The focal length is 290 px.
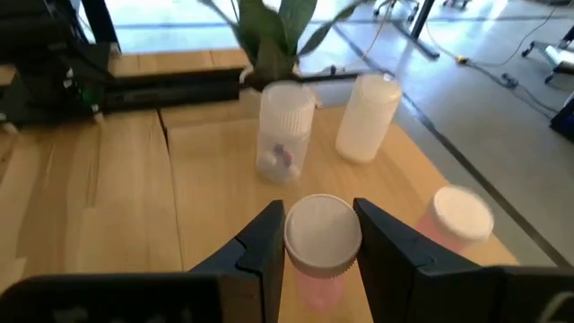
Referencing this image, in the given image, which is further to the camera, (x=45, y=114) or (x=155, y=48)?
(x=155, y=48)

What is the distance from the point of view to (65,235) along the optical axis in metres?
0.311

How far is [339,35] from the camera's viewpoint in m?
2.890

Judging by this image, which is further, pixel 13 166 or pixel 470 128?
pixel 470 128

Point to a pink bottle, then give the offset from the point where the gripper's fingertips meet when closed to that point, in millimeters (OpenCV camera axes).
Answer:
(320, 247), offset (-2, 7, -20)

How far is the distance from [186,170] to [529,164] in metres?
2.272

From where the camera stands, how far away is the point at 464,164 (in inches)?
69.36

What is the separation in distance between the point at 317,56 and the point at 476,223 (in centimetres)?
256.0

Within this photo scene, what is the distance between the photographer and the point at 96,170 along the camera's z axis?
37.3 cm

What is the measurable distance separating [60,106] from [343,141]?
0.424 meters

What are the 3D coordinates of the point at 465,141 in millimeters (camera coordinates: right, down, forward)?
(1147, -140, 1925)

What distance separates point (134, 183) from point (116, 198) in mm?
28

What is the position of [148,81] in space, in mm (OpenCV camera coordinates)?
(-244, -138, 490)

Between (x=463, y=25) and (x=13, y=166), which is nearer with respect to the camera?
(x=13, y=166)

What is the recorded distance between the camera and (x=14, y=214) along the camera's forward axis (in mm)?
319

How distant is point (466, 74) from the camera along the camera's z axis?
2598 millimetres

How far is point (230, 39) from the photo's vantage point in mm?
2608

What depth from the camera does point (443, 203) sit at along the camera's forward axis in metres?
0.128
